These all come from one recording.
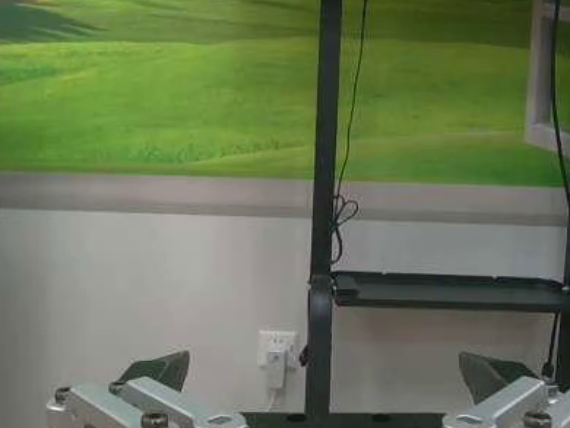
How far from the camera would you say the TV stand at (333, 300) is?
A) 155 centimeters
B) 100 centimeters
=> B
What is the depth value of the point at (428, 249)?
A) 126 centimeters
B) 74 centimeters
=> A
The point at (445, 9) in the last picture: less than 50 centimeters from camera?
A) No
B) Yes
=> A
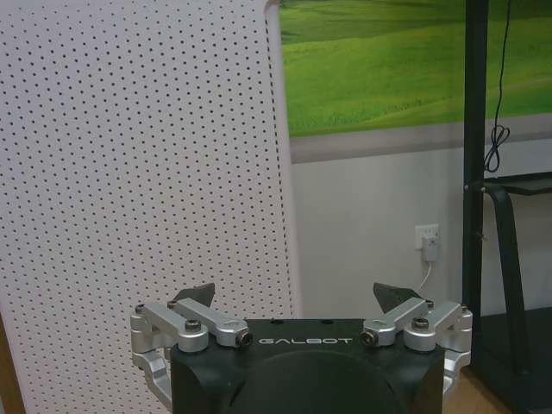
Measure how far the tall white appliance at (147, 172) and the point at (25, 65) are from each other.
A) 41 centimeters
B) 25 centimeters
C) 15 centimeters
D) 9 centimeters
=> B
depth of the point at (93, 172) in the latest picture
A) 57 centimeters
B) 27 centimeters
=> A
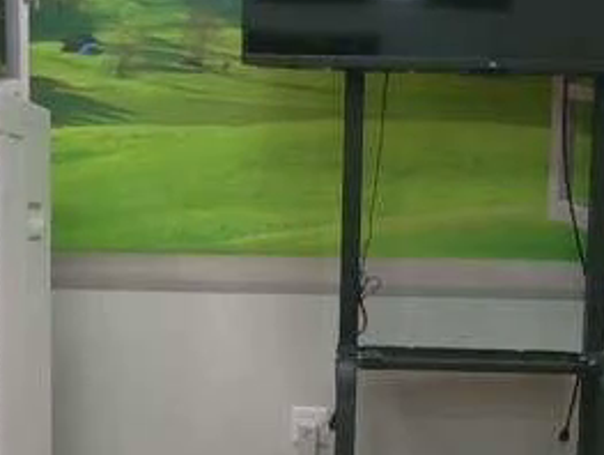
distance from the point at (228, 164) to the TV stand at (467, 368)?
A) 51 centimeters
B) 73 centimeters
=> B
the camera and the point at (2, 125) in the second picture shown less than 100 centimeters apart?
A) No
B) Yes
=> B
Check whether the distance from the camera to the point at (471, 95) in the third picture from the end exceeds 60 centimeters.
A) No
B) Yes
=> B
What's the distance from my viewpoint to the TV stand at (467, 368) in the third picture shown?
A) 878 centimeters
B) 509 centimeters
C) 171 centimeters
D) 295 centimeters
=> C
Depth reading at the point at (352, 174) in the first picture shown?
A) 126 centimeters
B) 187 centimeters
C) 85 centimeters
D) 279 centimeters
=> A
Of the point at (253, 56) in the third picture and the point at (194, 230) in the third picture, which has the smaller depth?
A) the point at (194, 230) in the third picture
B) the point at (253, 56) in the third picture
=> B
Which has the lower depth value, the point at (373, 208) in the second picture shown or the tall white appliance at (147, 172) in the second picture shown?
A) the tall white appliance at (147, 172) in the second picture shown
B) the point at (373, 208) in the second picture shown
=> A
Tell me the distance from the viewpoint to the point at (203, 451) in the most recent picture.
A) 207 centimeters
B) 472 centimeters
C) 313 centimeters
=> A
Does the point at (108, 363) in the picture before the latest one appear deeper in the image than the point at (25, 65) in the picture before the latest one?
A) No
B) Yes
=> B
